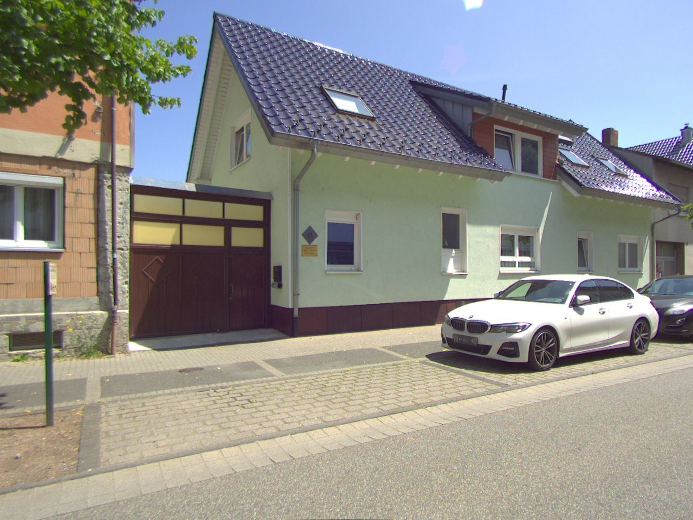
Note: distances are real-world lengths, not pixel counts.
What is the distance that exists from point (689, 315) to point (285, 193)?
9.24 metres

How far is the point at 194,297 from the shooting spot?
9382 mm

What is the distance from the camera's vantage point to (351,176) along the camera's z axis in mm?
10361

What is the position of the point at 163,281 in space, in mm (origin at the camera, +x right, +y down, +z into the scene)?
(-3887, 425, 9021)

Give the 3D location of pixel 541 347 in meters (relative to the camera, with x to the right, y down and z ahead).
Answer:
(3.02, 1.30, 6.60)

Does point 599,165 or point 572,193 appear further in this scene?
point 599,165

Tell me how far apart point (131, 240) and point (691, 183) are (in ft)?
80.0

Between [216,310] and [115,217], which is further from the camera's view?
[216,310]

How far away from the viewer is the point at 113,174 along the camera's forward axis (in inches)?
302

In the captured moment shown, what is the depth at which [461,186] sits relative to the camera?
12.3 metres

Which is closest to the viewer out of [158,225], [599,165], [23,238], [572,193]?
[23,238]

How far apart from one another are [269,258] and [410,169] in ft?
14.3

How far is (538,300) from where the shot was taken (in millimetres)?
7055

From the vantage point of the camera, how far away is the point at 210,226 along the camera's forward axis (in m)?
9.60

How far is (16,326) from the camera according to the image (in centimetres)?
690

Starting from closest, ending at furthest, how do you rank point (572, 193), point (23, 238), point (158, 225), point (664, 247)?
1. point (23, 238)
2. point (158, 225)
3. point (572, 193)
4. point (664, 247)

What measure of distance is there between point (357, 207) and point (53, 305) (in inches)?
253

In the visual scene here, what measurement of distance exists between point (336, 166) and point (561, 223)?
9.13 m

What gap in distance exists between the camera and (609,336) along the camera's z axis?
7642mm

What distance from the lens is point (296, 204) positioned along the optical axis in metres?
9.55

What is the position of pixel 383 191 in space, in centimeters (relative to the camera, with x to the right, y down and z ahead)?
(94, -167, 1085)

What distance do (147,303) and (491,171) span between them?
9264 millimetres

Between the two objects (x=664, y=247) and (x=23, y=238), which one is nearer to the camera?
(x=23, y=238)
